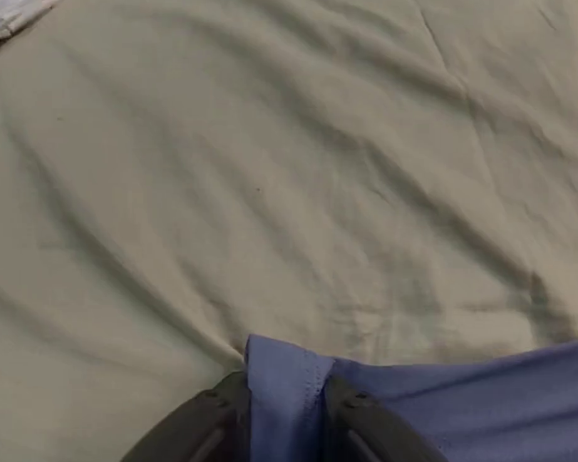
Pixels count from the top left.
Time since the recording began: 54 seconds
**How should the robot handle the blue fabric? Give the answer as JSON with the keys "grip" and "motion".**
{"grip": "gentle but firm pinch", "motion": "slow and smooth, without snagging"}

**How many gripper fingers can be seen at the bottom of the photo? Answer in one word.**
Two

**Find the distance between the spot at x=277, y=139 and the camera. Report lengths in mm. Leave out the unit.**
141

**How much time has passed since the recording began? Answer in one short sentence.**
54 seconds have passed since the recording began.

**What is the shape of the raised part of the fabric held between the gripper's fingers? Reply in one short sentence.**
It is a roughly rectangular fold that sticks up between the fingers.

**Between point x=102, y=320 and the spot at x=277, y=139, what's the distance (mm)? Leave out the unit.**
96

